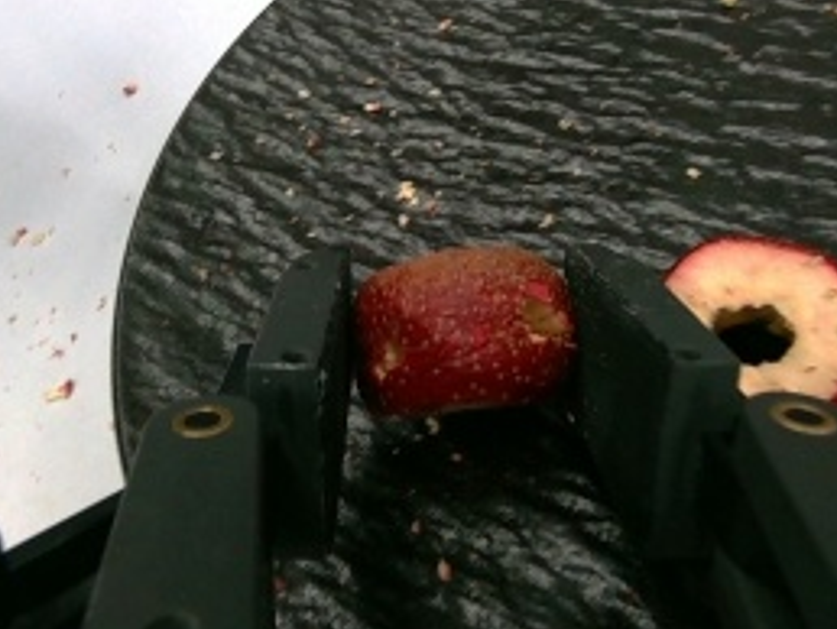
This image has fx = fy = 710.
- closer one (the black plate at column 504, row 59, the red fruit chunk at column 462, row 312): red fruit chunk
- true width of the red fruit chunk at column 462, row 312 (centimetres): 3
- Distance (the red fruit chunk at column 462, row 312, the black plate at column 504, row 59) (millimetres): 84
